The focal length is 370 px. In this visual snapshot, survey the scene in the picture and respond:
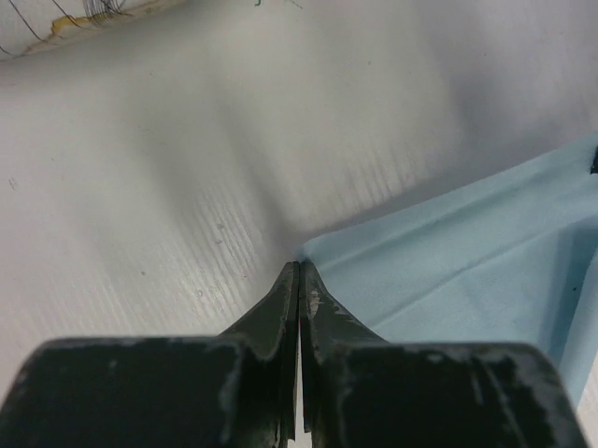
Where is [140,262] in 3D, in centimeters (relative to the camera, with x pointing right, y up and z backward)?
(-6.8, -1.6, -15.0)

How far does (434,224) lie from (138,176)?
121 millimetres

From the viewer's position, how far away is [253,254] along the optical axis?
0.493ft

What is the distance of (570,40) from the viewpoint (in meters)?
0.141

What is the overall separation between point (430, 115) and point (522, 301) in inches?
3.48

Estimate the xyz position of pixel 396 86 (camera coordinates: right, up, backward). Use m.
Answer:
(0.036, 0.054, -0.142)

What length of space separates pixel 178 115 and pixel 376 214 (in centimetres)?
8.8

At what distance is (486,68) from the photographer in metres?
0.142

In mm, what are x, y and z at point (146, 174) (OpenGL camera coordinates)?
(-64, 20, -146)

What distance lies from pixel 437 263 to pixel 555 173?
0.060 meters

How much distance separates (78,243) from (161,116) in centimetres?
6.2

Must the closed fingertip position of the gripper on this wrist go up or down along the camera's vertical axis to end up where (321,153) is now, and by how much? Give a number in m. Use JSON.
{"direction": "up", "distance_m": 0.047}

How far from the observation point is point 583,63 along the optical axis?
142 mm

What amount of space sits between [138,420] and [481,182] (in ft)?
0.489

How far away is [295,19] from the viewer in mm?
139

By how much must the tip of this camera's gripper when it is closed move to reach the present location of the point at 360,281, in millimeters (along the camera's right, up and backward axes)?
(25, -5, -3)

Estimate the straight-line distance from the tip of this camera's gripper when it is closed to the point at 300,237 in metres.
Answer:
0.013

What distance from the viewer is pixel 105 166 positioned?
0.145 meters

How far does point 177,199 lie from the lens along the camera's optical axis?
0.147 metres

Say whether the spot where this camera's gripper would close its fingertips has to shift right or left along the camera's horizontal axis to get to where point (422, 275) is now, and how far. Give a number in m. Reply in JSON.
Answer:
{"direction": "right", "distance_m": 0.052}

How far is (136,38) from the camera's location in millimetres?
139

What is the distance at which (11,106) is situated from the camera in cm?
14.2
